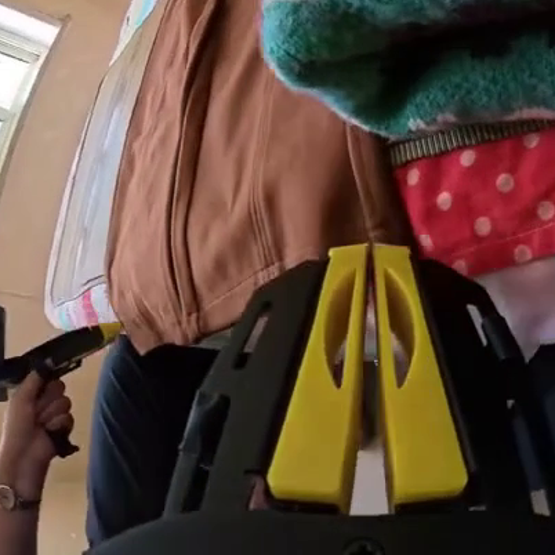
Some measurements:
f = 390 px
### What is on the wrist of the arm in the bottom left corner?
A wristwatch

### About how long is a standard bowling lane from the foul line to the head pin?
About 18 metres (60 feet)

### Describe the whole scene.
Several garments and cloths hang close together in front of a tan wall, including a brown one and a red one with pale polka dots. A black gripper with yellow jaws fills the lower middle, and a hand at the left holds another black and yellow tool. Part of a bright window shows at the upper left.

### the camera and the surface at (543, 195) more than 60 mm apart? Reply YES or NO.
YES.

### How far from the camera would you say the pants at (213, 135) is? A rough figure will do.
366 mm.

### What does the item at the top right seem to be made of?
Soft, fuzzy fabric

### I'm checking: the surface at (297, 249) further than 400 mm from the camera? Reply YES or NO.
NO.

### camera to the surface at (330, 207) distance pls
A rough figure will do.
206 mm.

